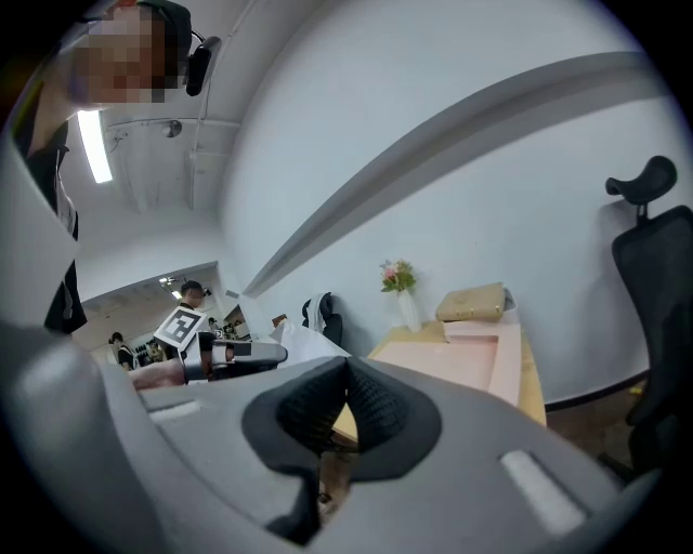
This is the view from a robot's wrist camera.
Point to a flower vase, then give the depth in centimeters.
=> <399, 284>, 72.4 centimetres
